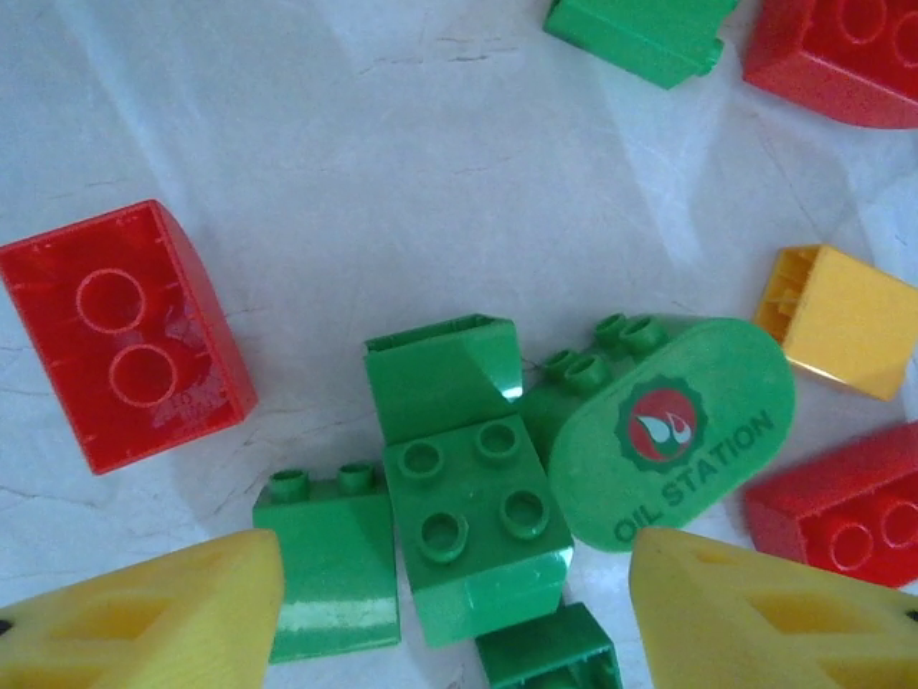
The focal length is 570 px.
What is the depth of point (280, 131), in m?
0.134
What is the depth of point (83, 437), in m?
0.111
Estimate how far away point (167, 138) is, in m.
0.130
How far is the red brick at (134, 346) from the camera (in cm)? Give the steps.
Real size ≈ 4.7 cm
Opposite edges: (81, 221), (176, 445)
Size in the image = √((176 − 81)² + (445 − 221)²) = 243 px
Depth = focal length × real size / size in the image = 570 × 4.7 / 243 = 11.0 cm
